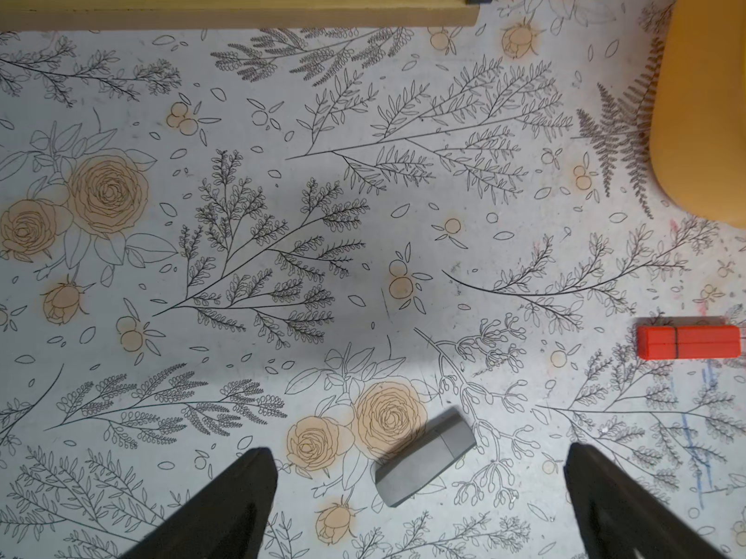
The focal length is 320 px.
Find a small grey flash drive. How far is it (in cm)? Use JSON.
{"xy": [420, 462], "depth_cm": 15.8}
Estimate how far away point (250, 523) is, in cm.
8.4
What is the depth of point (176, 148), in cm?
16.3
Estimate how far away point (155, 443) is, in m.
0.157
